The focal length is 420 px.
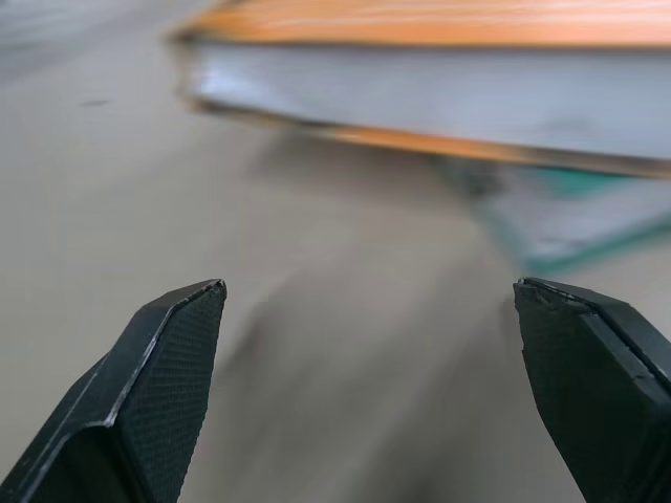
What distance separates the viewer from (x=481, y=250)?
0.450ft

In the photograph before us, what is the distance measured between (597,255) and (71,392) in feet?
0.462

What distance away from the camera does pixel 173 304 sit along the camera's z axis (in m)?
0.076

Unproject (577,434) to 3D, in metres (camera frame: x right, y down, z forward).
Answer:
(0.044, 0.032, 0.072)

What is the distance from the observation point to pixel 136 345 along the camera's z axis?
6.6 centimetres

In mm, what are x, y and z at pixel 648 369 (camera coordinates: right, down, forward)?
(47, 18, 61)

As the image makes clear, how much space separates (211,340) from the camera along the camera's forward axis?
9.1cm

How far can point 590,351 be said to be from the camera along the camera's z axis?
0.069 meters

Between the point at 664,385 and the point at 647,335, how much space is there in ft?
0.033

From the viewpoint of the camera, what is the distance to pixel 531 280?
0.094m

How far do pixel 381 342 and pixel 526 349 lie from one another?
41 millimetres

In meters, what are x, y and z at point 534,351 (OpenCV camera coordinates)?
(0.044, 0.022, 0.089)

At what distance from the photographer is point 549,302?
3.27 inches

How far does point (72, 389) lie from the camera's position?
0.204 feet

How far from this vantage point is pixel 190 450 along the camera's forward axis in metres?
0.076

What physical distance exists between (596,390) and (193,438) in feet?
0.235
